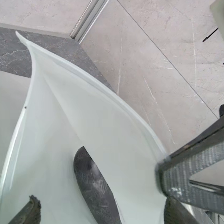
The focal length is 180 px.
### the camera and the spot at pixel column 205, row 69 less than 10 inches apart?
No

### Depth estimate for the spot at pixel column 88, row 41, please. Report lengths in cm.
67.6 centimeters.

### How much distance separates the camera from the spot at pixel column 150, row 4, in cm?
Looks like 55.3 centimeters.

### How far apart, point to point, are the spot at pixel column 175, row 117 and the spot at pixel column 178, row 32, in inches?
9.7 inches

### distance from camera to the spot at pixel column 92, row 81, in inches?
About 3.3 inches.

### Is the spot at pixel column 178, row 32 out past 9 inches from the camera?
Yes

